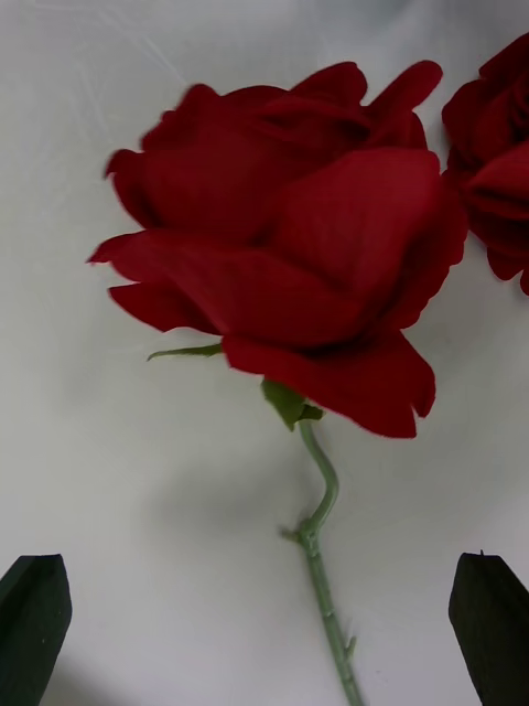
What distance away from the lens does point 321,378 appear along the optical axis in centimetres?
8.8

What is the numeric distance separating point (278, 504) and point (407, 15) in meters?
0.167

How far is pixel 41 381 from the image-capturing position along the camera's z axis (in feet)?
0.458

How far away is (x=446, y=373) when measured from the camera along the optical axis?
159mm

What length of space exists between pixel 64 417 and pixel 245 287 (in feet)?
0.301

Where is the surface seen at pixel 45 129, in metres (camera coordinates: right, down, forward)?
(-0.063, -0.065, 0.124)

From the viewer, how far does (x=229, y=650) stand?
0.566ft

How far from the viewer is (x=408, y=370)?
9.7 centimetres

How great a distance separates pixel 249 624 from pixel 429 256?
0.156 m

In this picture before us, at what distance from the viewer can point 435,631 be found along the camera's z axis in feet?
0.608

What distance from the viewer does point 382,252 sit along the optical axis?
88 mm

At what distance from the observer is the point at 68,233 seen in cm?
13.1

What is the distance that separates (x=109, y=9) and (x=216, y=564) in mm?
184

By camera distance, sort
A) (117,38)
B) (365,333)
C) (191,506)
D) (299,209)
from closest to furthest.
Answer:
1. (299,209)
2. (365,333)
3. (117,38)
4. (191,506)

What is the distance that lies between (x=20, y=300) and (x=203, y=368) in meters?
0.061

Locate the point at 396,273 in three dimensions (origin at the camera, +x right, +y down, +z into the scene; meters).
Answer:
(0.030, -0.018, 0.097)

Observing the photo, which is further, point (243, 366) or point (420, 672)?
point (420, 672)

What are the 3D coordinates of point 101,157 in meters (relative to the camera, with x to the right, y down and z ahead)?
(-0.048, -0.058, 0.128)

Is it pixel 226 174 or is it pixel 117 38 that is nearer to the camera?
pixel 226 174

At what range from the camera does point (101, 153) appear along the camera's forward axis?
0.128 meters

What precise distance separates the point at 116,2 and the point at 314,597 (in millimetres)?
213

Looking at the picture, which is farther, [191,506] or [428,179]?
[191,506]

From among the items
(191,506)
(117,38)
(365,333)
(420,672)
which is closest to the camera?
(365,333)
